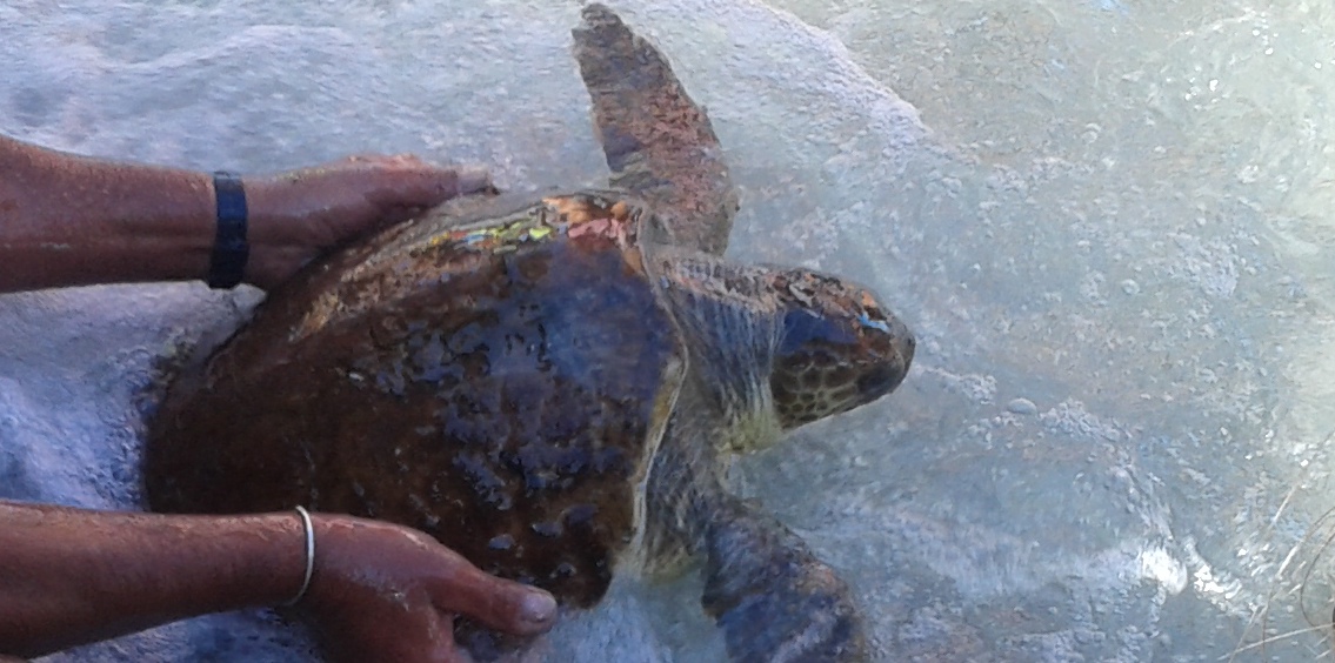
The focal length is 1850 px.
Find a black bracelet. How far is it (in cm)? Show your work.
Position in the image: (228, 233)
Edge pixels: (227, 287), (231, 174)
Span in pixels = √((231 − 227)² + (287 − 174)²) = 113 px
True span ≈ 6.5 cm
Depth = focal length × true span ÷ span in pixels = 1850 × 6.5 ÷ 113 = 106.4 cm
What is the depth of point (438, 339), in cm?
98.1
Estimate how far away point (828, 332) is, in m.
1.112
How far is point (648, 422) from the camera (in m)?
0.999
